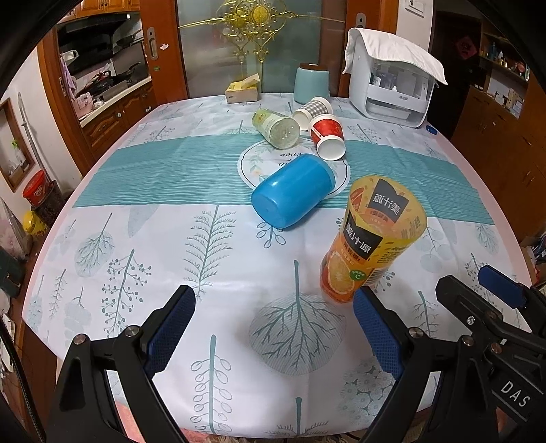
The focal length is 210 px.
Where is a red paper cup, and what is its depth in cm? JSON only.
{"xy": [325, 128], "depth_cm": 34.2}
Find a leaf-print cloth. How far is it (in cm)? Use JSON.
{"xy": [270, 357], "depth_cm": 17.8}
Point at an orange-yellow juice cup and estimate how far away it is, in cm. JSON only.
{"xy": [385, 217], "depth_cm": 16.4}
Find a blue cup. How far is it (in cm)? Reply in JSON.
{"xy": [296, 188], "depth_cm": 24.4}
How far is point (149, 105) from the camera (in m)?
1.436
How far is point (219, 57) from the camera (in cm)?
55.9
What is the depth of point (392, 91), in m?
0.423
